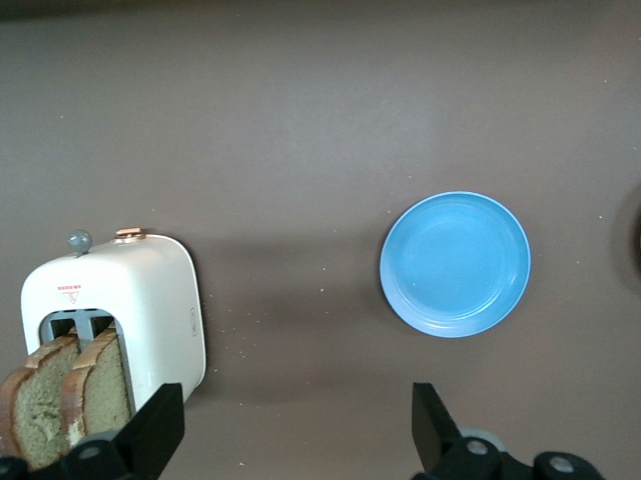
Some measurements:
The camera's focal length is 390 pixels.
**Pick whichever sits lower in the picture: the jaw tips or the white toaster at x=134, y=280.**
the jaw tips

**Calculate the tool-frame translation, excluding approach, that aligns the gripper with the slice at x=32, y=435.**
251 millimetres left, 125 millimetres down

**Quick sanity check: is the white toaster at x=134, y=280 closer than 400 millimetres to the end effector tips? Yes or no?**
yes

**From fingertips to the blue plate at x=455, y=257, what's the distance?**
411 millimetres

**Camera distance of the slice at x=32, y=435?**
345 millimetres

